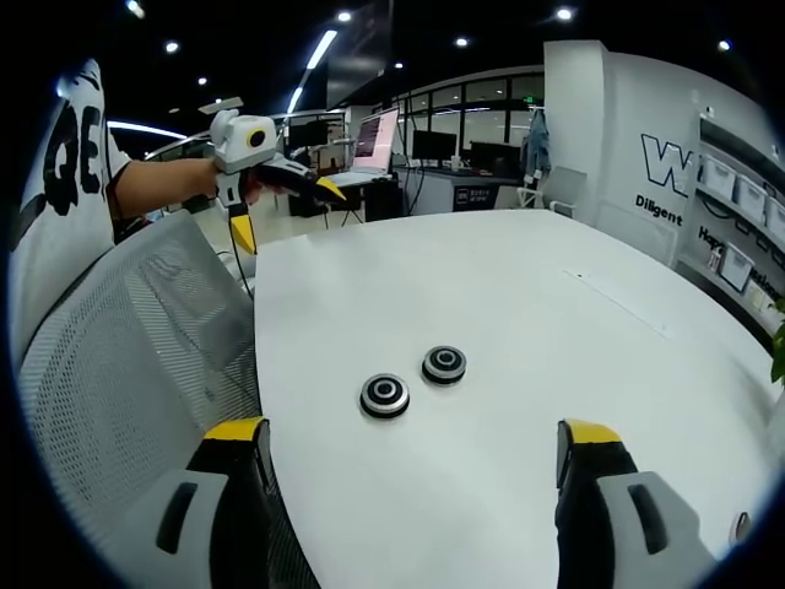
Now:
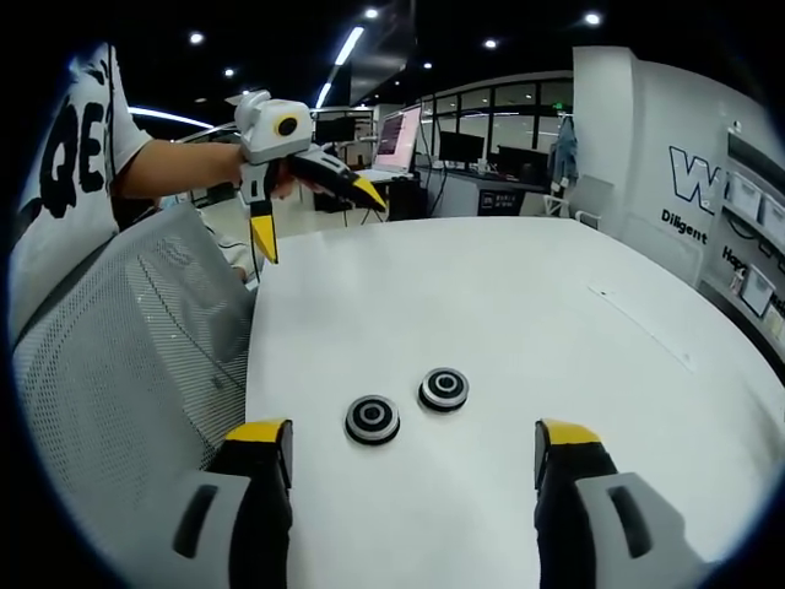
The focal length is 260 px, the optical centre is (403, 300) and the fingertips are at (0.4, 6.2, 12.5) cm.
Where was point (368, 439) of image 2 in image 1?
[382, 412]
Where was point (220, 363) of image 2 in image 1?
[221, 366]
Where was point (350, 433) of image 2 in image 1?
[365, 409]
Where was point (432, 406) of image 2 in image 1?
[435, 379]
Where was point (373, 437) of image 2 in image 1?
[387, 410]
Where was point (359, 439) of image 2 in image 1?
[374, 413]
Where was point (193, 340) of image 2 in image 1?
[196, 345]
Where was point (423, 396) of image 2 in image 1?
[426, 371]
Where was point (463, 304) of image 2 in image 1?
[450, 292]
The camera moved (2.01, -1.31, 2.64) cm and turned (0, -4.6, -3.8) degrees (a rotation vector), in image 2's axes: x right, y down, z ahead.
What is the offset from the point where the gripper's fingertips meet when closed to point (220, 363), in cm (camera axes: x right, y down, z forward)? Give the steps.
Match in image 1: (221, 366)
Lens distortion: too large to triangulate
Depth ≈ 23.2 cm
Right of the camera ≈ -20.5 cm
Down from the camera ≈ 7.1 cm
From the fingertips = (right, down, depth) - fingertips = (-20.5, 7.1, 23.2) - (0.4, 6.2, 12.5) = (-20.9, 0.9, 10.7) cm
Is that point where the fingertips would close? no
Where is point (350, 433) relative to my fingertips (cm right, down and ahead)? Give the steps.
Match in image 1: (365, 409)
Lens distortion: too large to triangulate
Depth ≈ 18.5 cm
Right of the camera ≈ -4.2 cm
Down from the camera ≈ 10.6 cm
From the fingertips = (right, down, depth) - fingertips = (-4.2, 10.6, 18.5) - (0.4, 6.2, 12.5) = (-4.6, 4.4, 6.0) cm
Is that point where the fingertips would close? no
